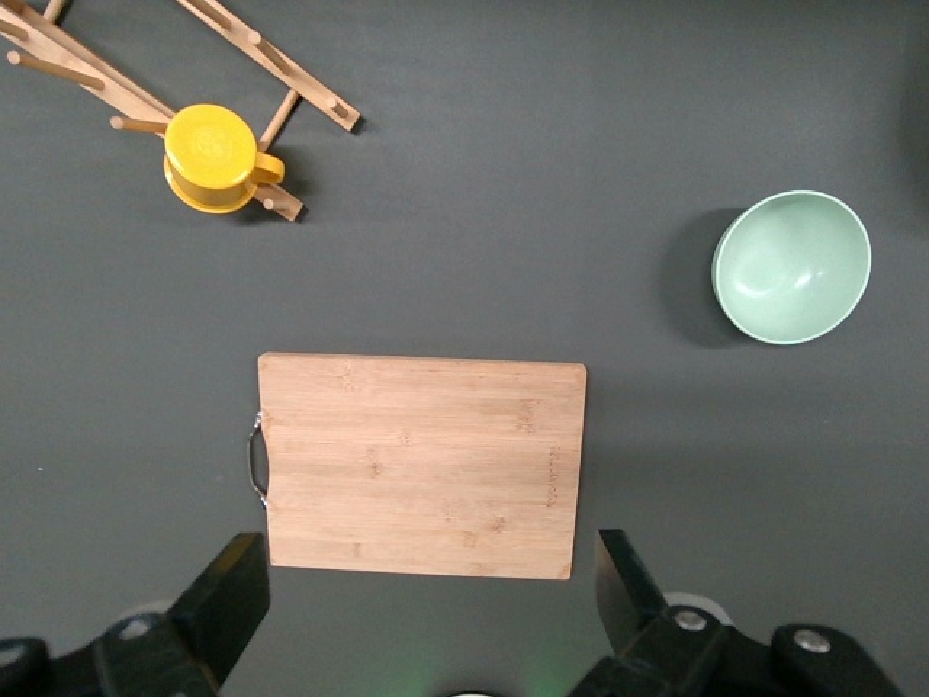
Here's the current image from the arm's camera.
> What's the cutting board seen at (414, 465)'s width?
0.323 m
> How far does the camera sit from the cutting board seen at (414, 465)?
0.584 m
